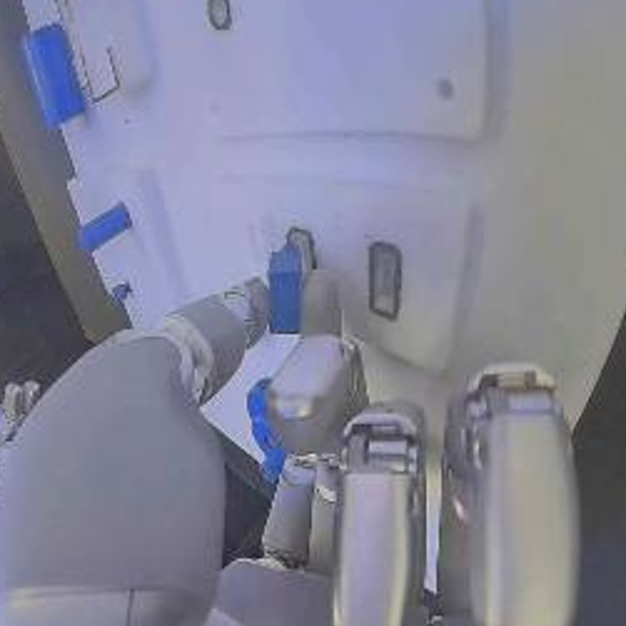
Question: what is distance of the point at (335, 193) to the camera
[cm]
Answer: 11.9

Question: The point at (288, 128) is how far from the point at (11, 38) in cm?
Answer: 39.2

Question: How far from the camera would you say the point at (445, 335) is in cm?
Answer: 11.5

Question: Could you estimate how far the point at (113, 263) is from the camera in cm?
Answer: 26.7

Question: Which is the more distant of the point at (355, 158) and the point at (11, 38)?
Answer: point at (11, 38)

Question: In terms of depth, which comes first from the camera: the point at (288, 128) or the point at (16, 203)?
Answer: point at (288, 128)

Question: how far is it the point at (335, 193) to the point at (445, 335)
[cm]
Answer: 5.4

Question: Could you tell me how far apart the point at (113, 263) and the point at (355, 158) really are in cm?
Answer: 24.4

